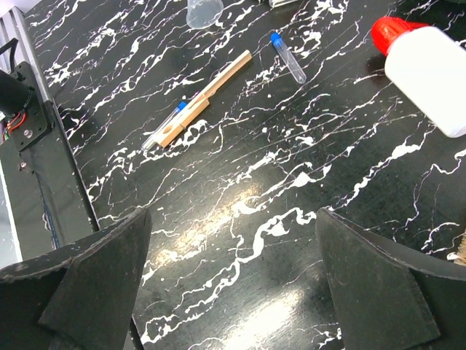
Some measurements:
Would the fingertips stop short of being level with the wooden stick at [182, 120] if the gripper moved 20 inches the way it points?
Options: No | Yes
No
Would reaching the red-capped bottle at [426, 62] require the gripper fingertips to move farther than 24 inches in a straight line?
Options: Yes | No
No
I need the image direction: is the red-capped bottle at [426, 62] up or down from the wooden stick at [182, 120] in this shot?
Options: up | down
up
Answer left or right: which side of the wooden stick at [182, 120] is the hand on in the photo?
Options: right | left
right
